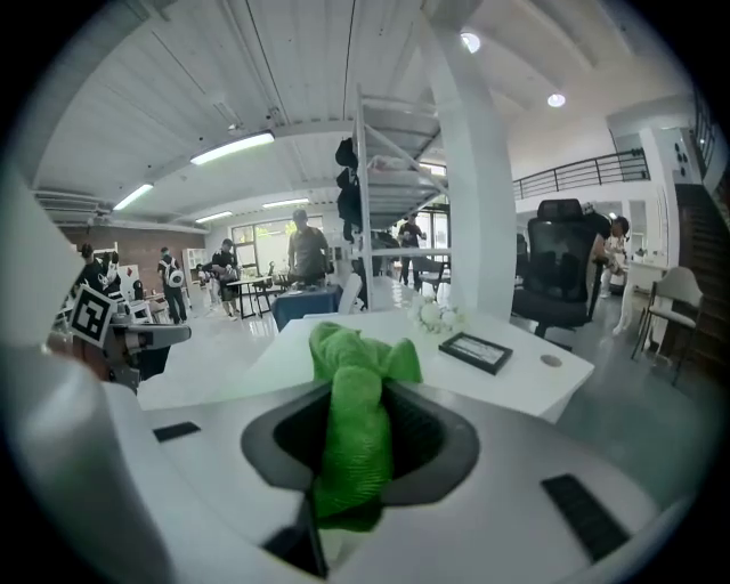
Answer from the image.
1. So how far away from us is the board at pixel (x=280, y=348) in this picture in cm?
46.7 centimetres.
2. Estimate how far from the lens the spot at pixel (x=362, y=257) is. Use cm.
85.7 centimetres.
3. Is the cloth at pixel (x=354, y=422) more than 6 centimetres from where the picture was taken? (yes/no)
yes
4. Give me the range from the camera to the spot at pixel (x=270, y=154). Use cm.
I'd say 217.7 centimetres.
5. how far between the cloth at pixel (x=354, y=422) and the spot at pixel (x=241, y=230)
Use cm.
557.4 centimetres or so.
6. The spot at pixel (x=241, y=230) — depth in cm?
Maybe 398.2 centimetres.
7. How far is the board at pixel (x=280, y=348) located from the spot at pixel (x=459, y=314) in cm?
approx 54.0 centimetres
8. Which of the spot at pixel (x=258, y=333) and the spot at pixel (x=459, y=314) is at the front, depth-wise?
The spot at pixel (x=459, y=314) is closer to the camera.
